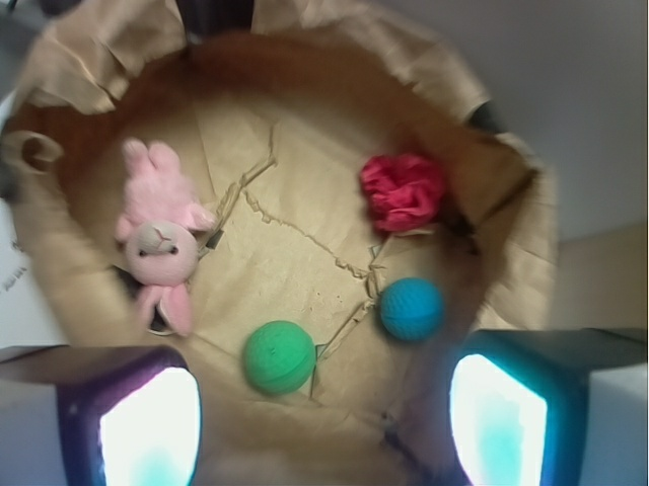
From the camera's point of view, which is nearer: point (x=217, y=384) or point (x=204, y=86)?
point (x=217, y=384)
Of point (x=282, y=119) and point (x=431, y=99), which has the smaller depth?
point (x=431, y=99)
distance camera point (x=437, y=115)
193 mm
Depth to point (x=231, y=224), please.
223 mm
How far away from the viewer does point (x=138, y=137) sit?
215 mm
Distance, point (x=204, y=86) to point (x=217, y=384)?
201 mm
